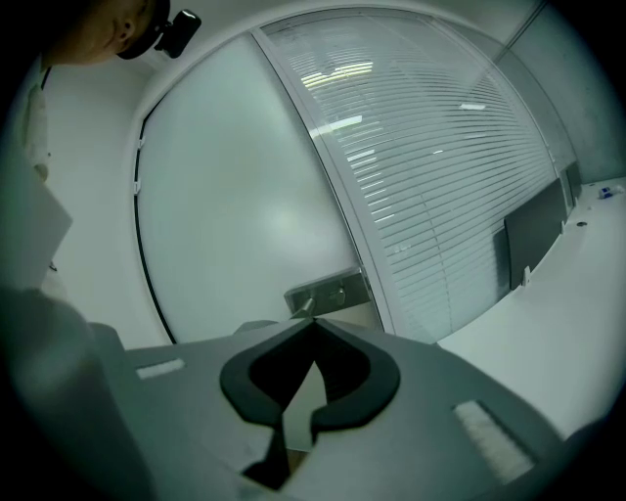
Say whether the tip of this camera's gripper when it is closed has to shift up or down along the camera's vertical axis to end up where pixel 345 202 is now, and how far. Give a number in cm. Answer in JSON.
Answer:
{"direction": "up", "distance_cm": 15.3}

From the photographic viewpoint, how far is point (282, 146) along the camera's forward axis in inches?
13.73

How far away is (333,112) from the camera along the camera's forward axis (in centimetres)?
30.5

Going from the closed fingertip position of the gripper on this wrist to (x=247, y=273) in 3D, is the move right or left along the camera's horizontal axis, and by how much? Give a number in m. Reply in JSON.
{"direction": "left", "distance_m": 0.177}

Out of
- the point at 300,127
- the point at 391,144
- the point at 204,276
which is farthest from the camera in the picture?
the point at 204,276

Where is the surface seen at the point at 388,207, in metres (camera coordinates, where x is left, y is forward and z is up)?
(-0.167, 0.307, 0.090)

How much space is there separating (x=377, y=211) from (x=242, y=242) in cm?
35.1

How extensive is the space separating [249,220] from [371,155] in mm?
347

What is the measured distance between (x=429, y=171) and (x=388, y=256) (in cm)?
24.0

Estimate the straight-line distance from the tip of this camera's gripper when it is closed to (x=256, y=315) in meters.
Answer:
0.354

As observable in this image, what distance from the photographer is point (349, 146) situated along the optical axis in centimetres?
30.6

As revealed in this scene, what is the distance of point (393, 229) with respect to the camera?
1.011ft

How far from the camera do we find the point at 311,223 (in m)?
0.352

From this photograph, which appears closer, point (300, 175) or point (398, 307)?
point (398, 307)

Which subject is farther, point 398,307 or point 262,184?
point 262,184

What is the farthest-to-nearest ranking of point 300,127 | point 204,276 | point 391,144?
point 204,276 > point 300,127 > point 391,144

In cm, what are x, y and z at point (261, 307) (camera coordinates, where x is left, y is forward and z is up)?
(14.8, 38.4, -16.7)

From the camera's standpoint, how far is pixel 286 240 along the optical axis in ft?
1.192

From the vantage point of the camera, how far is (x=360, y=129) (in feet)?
0.986

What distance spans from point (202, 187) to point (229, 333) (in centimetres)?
48.4

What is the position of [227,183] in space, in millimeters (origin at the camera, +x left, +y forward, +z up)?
(255, 377, 189)

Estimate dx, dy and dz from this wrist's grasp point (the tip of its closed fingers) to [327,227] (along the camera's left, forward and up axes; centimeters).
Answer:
(-3.7, 24.2, 10.2)

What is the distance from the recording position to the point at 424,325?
1.011 ft

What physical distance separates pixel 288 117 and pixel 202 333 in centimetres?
78.0

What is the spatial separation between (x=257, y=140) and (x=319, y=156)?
0.202 metres

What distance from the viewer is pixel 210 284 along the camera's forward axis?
40.6cm
